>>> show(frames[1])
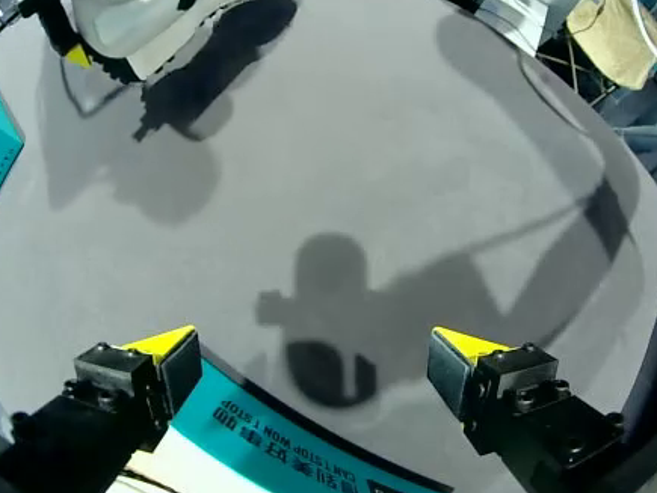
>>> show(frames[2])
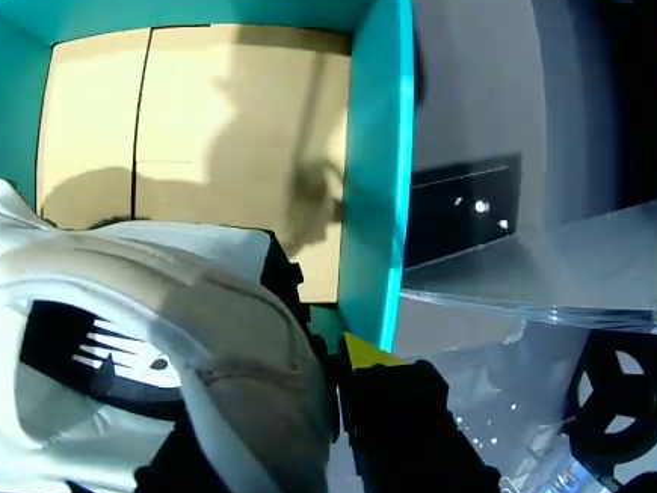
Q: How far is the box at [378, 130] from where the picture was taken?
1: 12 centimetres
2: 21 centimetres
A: 2
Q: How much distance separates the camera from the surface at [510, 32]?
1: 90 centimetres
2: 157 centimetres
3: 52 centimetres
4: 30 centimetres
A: 4
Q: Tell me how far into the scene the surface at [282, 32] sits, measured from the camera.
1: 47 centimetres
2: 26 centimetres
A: 2
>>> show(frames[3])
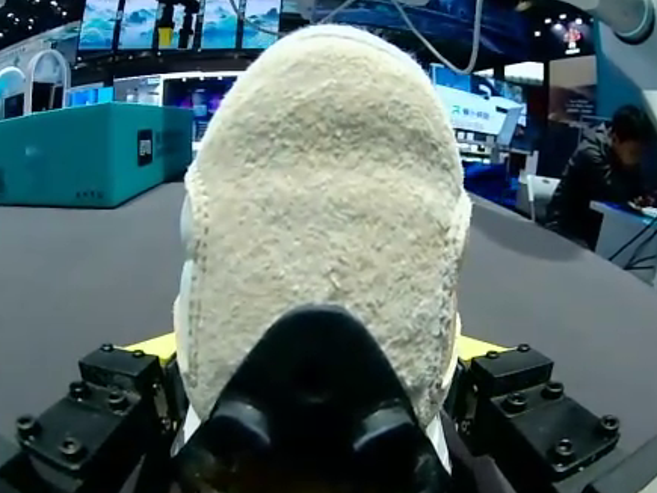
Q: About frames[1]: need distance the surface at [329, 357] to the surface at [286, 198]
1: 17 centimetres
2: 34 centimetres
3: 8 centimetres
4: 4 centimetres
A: 1
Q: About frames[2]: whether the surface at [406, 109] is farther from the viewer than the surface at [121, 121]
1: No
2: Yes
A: 1
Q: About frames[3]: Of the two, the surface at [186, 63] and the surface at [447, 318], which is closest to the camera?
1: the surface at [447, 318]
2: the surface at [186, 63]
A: 1
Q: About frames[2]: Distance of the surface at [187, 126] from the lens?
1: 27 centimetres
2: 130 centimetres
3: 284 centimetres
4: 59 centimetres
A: 1
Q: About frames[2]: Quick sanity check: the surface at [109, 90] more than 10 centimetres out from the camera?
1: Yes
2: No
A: 1
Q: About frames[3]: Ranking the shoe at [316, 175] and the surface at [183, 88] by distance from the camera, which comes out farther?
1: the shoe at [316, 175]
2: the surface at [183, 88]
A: 2
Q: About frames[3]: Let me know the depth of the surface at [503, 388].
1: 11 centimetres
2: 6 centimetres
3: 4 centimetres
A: 2
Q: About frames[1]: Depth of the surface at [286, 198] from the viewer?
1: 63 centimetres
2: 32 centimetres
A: 2
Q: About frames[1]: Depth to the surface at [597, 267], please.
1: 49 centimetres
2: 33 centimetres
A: 2
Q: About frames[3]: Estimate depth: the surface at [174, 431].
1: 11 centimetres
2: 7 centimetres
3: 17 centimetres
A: 2
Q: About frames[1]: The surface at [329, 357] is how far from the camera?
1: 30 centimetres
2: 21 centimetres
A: 1
